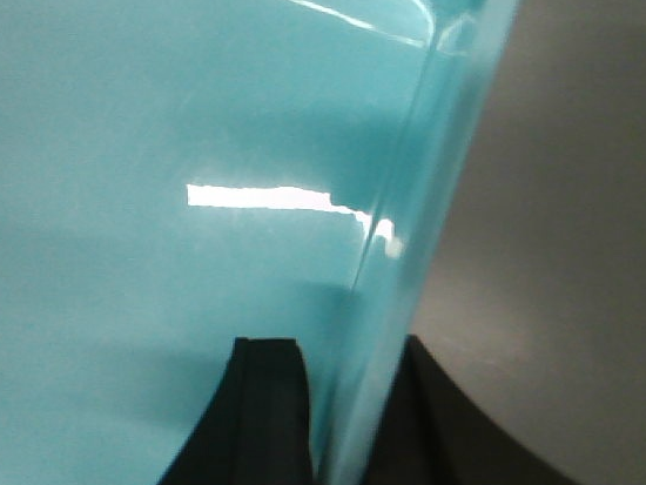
[INFO] pale blue bin wall in view: Yes.
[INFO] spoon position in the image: Not in view.
